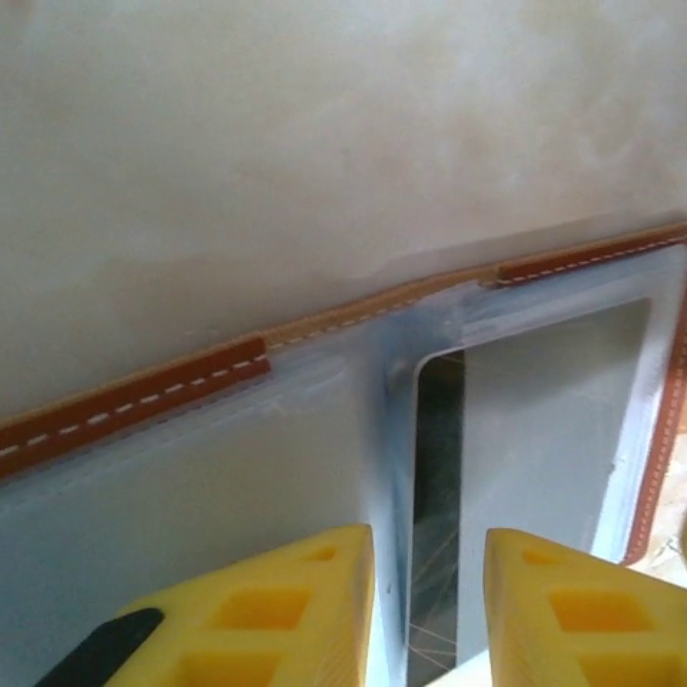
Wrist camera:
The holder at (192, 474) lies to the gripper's left.
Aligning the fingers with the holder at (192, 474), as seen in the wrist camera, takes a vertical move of 0.7 inches up.
